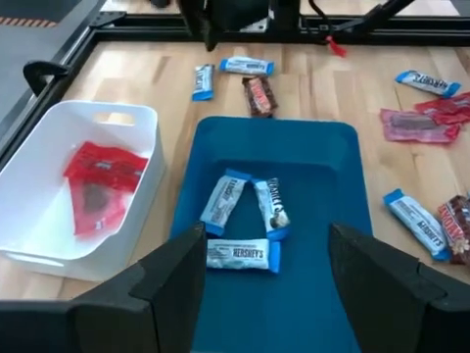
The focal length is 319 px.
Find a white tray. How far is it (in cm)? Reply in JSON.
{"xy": [59, 127], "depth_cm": 38.9}
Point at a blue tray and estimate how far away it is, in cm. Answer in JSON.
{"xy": [315, 158], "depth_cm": 41.0}
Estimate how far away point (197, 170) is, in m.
0.367
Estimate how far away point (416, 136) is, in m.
0.438
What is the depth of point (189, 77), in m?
0.542
